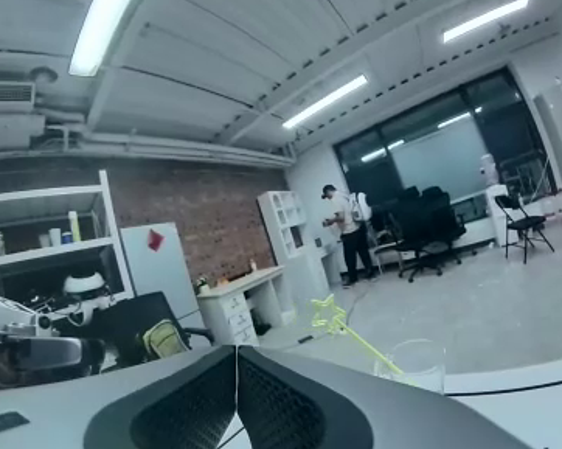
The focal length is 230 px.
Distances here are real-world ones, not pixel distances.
distance the spot at pixel x=171, y=303 to the spot at pixel x=50, y=75:
6.5 feet
estimated depth of the spot at pixel x=95, y=202:
5.6 feet
distant one of the spot at pixel x=370, y=330, the spot at pixel x=239, y=274:
the spot at pixel x=239, y=274
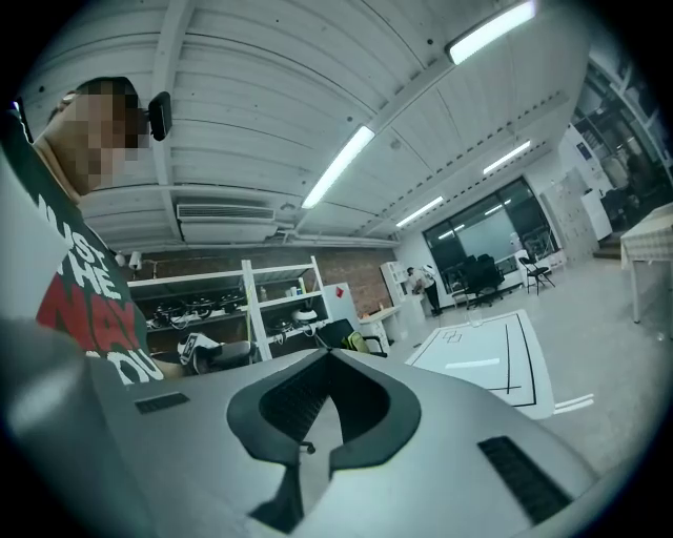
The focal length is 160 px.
distance the spot at pixel x=276, y=351 to the spot at pixel x=333, y=212:
9.0 feet
estimated depth of the spot at pixel x=270, y=296:
8.3 feet
distant one of the spot at pixel x=342, y=182, the spot at pixel x=333, y=212:
the spot at pixel x=333, y=212
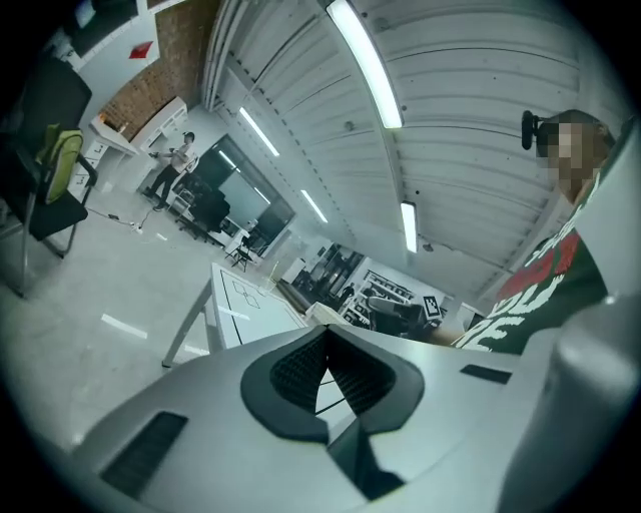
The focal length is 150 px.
distance the spot at pixel x=443, y=209 to the spot at pixel x=292, y=116:
9.6 feet
estimated depth of the spot at pixel x=412, y=188:
6.5 feet
distant one of the spot at pixel x=461, y=267, the spot at pixel x=291, y=247:
the spot at pixel x=291, y=247
